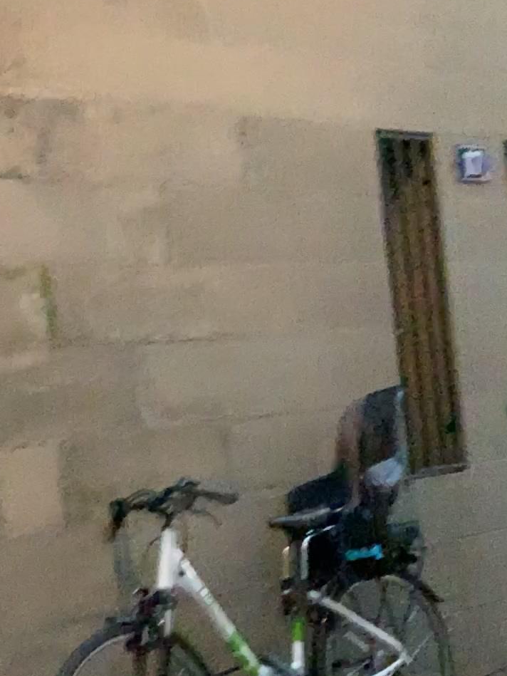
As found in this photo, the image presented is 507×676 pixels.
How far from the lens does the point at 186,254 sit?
13.4 feet

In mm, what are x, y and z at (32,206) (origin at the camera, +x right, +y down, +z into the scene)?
(-722, -428, 3692)

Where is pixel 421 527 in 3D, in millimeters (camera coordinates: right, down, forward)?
(714, 801, 4786)

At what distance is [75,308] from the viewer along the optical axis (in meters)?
3.75

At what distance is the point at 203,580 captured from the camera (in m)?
3.90

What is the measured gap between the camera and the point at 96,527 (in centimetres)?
368

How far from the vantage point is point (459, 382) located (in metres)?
4.96

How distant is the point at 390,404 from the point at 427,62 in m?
1.55

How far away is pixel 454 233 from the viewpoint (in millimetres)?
5040

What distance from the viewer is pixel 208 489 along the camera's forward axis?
3934mm

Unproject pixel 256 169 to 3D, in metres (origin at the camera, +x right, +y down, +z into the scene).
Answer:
(0.01, -0.63, 4.36)

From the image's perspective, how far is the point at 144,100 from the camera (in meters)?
4.06

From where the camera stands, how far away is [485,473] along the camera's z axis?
4986 mm
